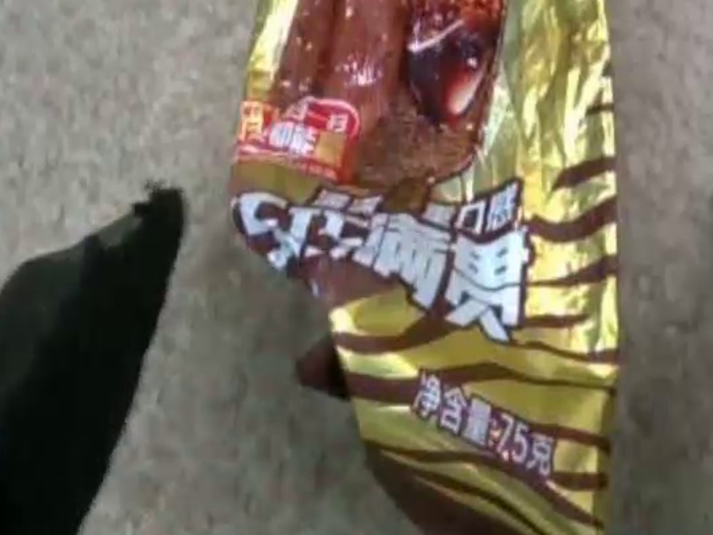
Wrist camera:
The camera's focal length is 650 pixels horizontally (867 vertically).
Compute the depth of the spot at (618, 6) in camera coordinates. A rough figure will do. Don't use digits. Five inches.
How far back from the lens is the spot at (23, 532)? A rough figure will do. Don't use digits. Three inches.
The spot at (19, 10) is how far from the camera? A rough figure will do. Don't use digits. Six inches.
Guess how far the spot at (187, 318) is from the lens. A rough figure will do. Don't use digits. Five inches.
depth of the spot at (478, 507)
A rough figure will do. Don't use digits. Four inches.
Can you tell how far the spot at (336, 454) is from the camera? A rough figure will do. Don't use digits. Five inches.
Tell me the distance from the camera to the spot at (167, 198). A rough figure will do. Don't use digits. Five inches.
